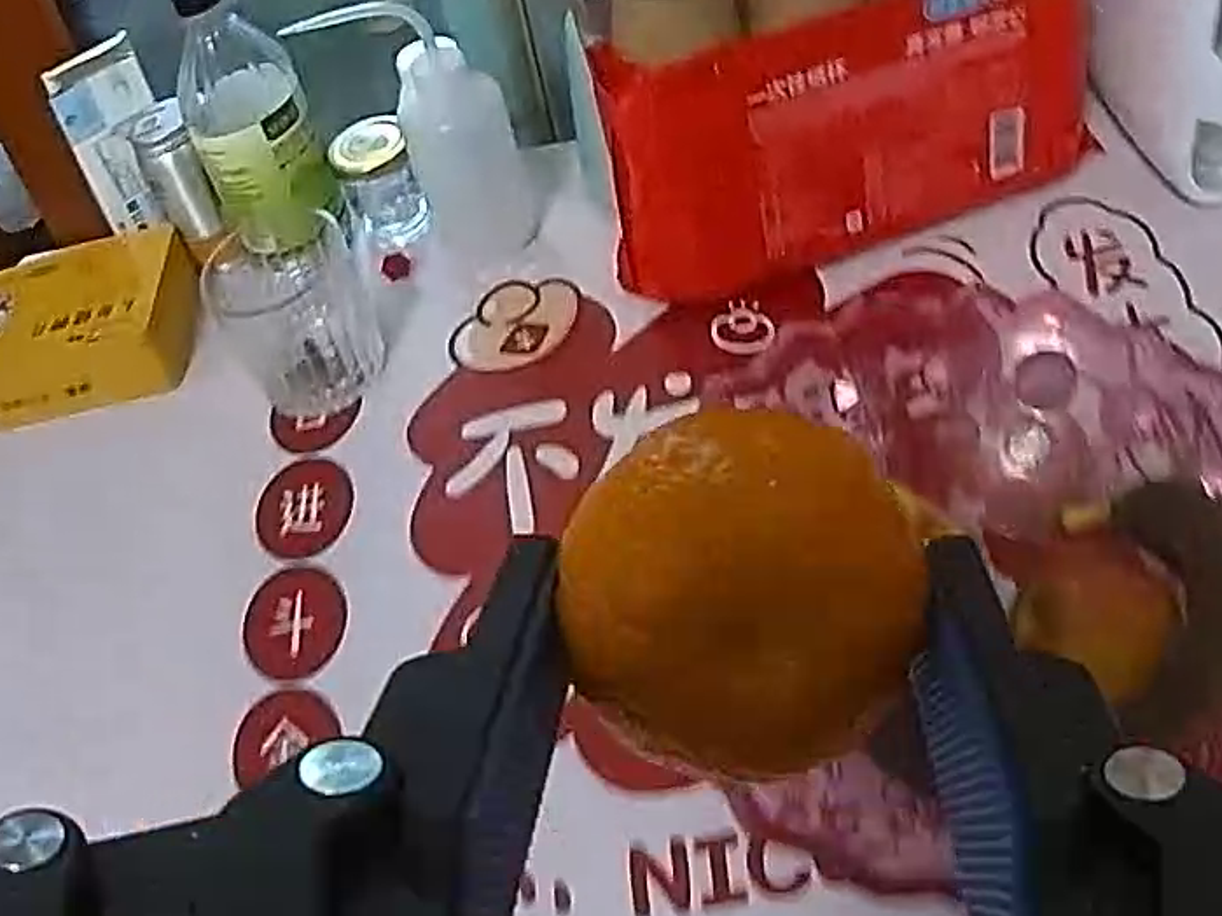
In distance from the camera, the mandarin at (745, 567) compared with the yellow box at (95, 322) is closer.
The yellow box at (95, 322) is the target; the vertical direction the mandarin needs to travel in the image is up.
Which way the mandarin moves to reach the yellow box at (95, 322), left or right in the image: left.
